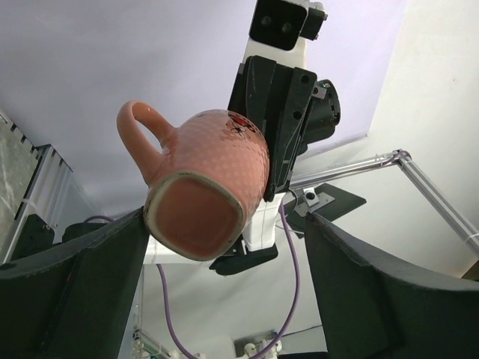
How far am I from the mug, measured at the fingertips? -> About 3.3 centimeters from the mug.
